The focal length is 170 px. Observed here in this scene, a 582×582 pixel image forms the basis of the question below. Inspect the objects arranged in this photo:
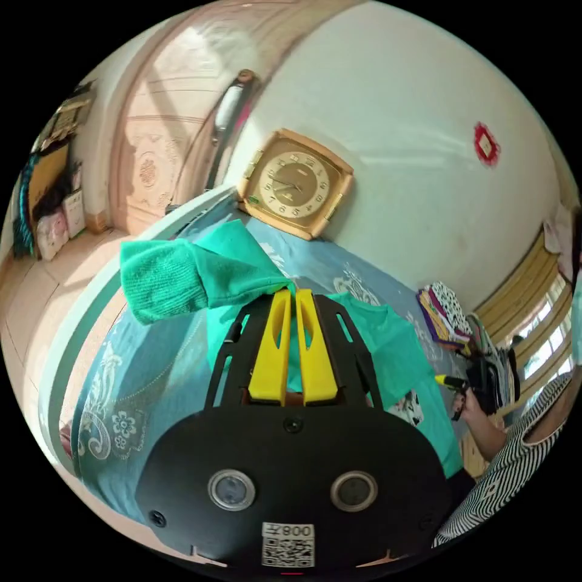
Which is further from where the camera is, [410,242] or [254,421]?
[410,242]

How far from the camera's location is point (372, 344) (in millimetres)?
467

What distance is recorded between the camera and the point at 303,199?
2.041 ft

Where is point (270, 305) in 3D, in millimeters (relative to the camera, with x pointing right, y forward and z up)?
(-15, 105, -6)

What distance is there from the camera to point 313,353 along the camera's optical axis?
77 millimetres

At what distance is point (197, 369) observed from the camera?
23.4 centimetres

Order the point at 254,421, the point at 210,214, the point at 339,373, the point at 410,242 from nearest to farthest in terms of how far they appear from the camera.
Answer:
the point at 254,421 → the point at 339,373 → the point at 210,214 → the point at 410,242

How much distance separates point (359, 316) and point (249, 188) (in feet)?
1.997

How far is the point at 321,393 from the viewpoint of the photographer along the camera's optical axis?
0.061 metres

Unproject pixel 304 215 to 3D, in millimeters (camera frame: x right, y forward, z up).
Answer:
(36, 658, 327)

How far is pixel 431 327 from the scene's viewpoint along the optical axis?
0.764 metres

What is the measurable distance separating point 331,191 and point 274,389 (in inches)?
28.46

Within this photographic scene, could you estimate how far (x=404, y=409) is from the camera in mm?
356

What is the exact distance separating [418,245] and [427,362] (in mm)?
630

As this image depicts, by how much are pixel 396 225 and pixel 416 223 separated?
0.413 feet

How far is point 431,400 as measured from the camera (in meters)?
0.418

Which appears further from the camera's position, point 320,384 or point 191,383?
point 191,383

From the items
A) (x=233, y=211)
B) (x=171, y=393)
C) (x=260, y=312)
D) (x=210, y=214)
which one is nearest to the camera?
(x=260, y=312)

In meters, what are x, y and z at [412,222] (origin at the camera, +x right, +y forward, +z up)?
(0.605, 0.709, 0.372)

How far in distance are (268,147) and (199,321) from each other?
61.7 cm

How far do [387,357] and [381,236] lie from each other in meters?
0.601

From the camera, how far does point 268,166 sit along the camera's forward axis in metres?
0.532

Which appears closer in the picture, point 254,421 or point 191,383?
point 254,421
